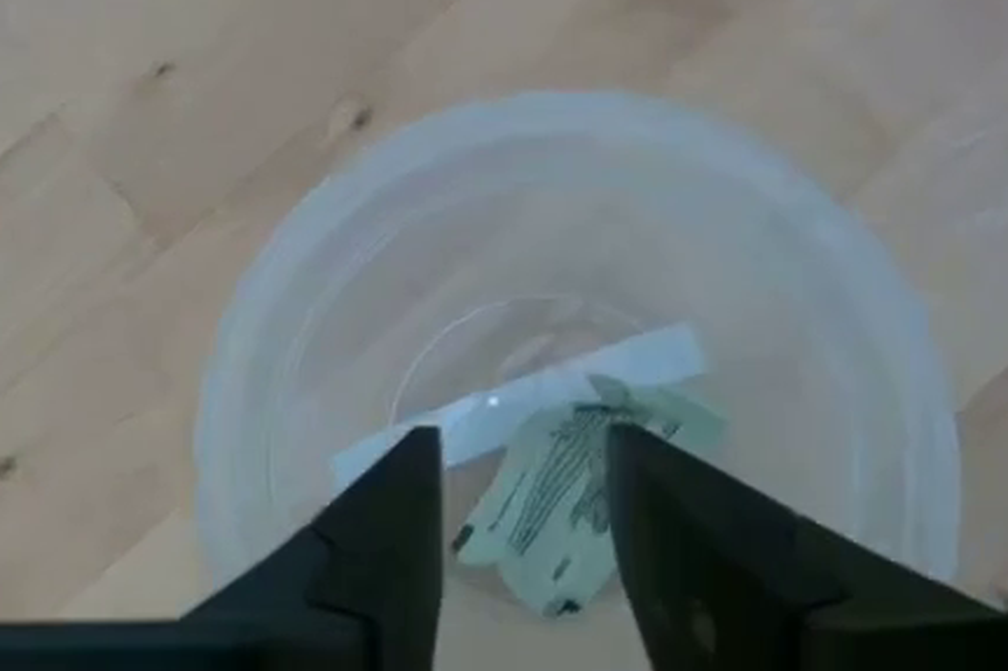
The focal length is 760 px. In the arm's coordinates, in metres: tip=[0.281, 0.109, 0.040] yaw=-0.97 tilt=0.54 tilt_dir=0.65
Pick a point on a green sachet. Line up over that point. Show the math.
Green sachet: at (571, 501)
Going straight down, the gripper lands at: (506, 453)
Gap right in the picture ≈ 0.013 m
Gap up in the picture ≈ -0.010 m
Picture right, in the arm's axes = (cos(yaw), sin(yaw)) = (cos(-0.97), sin(-0.97)) = (0.565, -0.825)
Picture up, in the arm's axes = (-sin(yaw), cos(yaw)) = (0.825, 0.565)
Move = gap right × picture right + gap up × picture up = 0.013 × (0.565, -0.825) + (-0.010) × (0.825, 0.565) = (-0.001, -0.016) m
Goal = tip + move = (0.281, 0.109) + (-0.001, -0.016) = (0.280, 0.093) m
Distance to move = √((-0.001)² + (-0.016)²) = 0.016 m
Lined up before moving (within 0.02 m)? 0.016 < 0.02, so yes
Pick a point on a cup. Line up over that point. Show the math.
Cup: at (256, 356)
Going straight down, the gripper lands at: (506, 453)
Gap right in the picture ≈ -0.042 m
Gap up in the picture ≈ 0.015 m
Picture right, in the arm's axes = (cos(yaw), sin(yaw)) = (cos(-0.97), sin(-0.97)) = (0.565, -0.825)
Picture up, in the arm's axes = (-sin(yaw), cos(yaw)) = (0.825, 0.565)
Move = gap right × picture right + gap up × picture up = -0.042 × (0.565, -0.825) + 0.015 × (0.825, 0.565) = (-0.011, 0.043) m
Goal = tip + move = (0.281, 0.109) + (-0.011, 0.043) = (0.270, 0.152) m
Distance to move = √((-0.011)² + 0.043²) = 0.044 m
Lined up before moving (within 0.02 m)? 0.044 ≥ 0.02, so no
